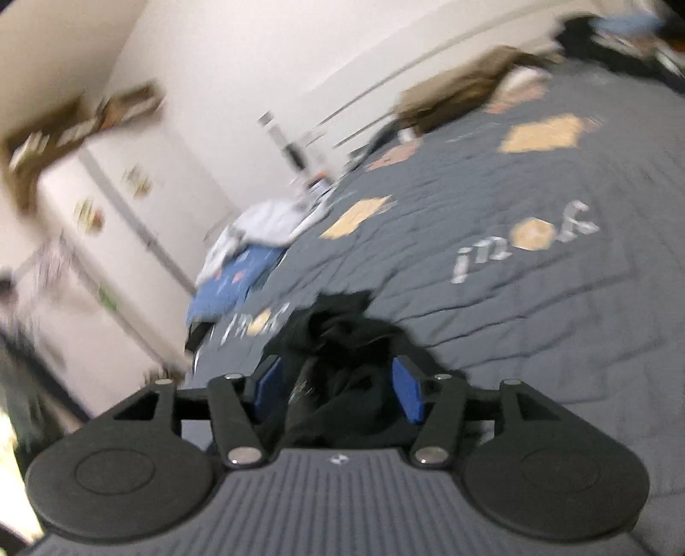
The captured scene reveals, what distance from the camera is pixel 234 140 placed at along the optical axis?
6.385 feet

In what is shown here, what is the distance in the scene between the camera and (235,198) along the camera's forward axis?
2.31m

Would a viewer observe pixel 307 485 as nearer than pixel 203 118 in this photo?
Yes

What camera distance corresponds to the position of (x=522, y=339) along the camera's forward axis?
225 mm

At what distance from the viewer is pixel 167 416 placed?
68 mm

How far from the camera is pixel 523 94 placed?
66.7cm

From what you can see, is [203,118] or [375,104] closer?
[375,104]

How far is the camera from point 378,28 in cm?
117.6

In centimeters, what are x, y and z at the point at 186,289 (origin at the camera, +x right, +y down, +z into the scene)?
(-100.8, 1.9, 195.2)

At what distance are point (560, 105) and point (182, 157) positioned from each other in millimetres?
2462

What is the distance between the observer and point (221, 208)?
233.9cm

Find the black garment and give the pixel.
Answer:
[343,338]

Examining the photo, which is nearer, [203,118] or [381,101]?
[381,101]

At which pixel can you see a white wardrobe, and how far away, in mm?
(141, 205), 1812 mm

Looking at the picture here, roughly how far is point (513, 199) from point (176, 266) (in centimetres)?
204.6

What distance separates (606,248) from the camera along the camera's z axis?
21.6 cm

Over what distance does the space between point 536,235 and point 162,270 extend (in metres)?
2.08

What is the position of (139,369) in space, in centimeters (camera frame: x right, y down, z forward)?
(-142.3, 59.6, 190.4)

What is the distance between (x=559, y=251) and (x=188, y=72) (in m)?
2.35
